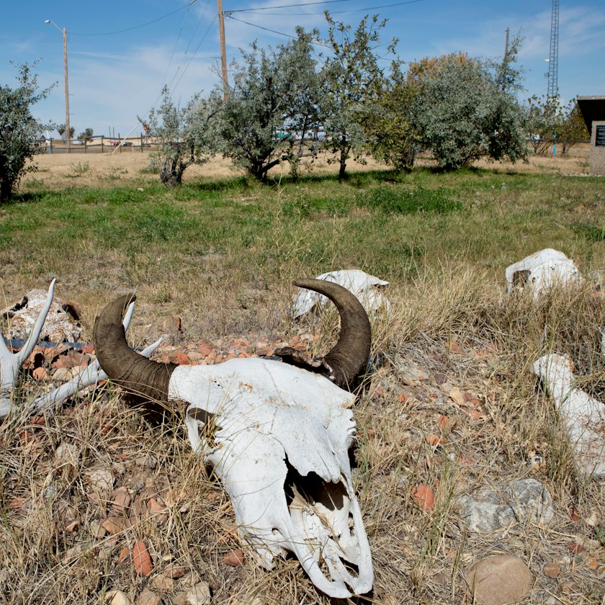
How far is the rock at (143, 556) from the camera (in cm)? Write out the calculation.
Opposite edges: (136, 541), (146, 575)
Actual span ≈ 15.8 cm
Span in the image = √((146 − 136)² + (575 − 541)²) = 35 px
Focal length ≈ 580 px
Depth = focal length × actual span / span in the image = 580 × 15.8 / 35 = 261.8 cm
